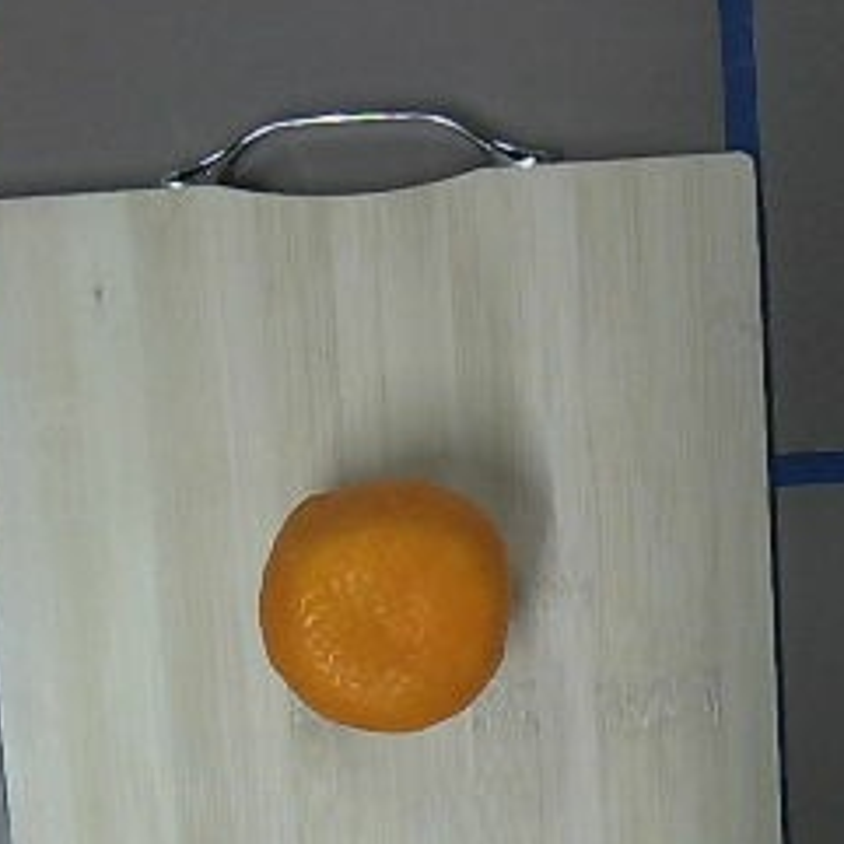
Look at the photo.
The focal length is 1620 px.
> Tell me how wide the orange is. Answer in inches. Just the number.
2.7
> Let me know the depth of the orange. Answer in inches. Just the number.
17.0
